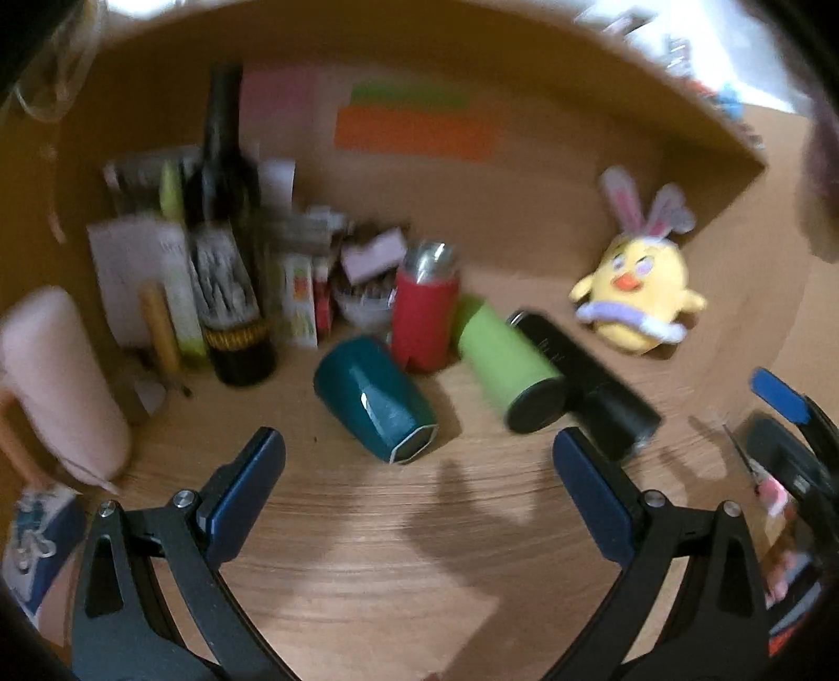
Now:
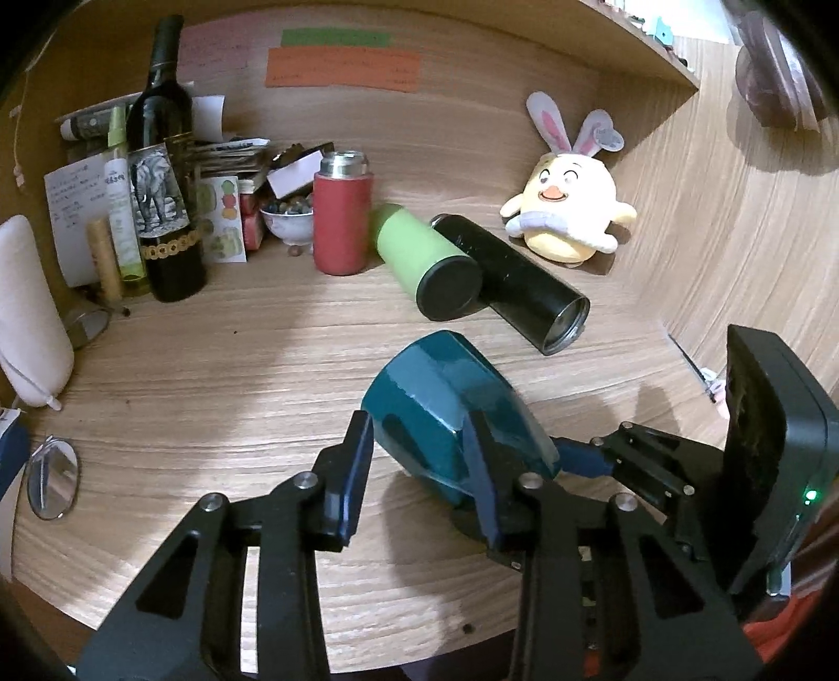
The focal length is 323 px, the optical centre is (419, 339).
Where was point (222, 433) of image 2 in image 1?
[312, 556]
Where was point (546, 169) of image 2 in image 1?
[619, 254]
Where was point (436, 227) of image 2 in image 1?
[517, 326]
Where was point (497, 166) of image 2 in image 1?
[569, 245]
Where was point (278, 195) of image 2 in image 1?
[353, 279]
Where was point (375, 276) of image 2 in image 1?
[455, 376]
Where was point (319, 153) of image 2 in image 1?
[398, 240]
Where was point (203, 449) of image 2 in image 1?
[293, 570]
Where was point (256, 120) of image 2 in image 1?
[324, 184]
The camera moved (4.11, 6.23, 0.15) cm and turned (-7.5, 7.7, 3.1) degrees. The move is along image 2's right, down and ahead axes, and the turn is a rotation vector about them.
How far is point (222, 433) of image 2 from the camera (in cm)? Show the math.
In image 1: (312, 556)
Lens distortion: too large to triangulate
Depth by eye ≈ 16.9 cm
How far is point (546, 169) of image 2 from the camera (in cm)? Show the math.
In image 1: (619, 254)
Lens distortion: too large to triangulate
Depth by eye ≈ 40.6 cm
